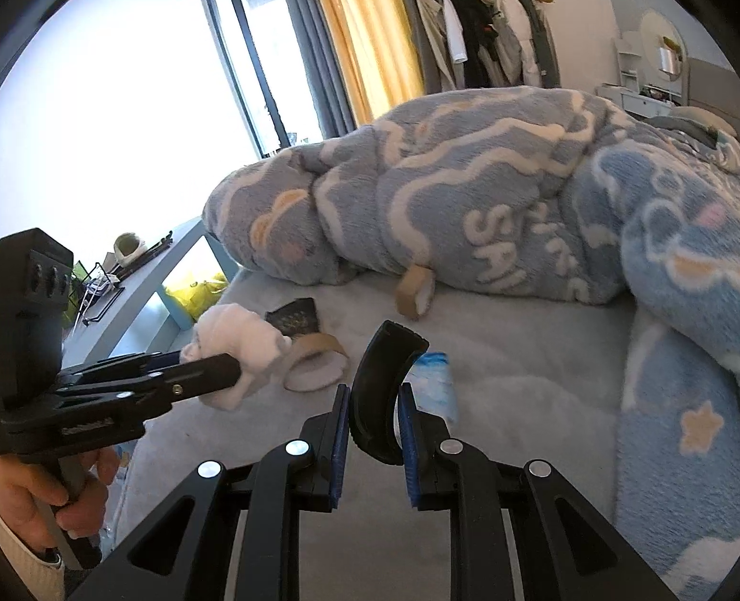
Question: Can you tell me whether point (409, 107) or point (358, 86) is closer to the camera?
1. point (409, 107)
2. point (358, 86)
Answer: 1. point (409, 107)

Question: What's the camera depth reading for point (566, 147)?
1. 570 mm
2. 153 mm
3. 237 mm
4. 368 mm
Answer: 3. 237 mm

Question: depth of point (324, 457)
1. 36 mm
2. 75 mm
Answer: 2. 75 mm

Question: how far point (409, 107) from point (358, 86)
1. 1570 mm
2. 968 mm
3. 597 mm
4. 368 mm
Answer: 1. 1570 mm

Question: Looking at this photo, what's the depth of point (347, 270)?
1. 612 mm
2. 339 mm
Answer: 2. 339 mm

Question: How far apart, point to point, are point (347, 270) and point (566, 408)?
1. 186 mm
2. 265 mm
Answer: 2. 265 mm

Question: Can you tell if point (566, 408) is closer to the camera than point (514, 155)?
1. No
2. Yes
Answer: 2. Yes

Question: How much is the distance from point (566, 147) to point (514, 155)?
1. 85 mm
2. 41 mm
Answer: 1. 85 mm

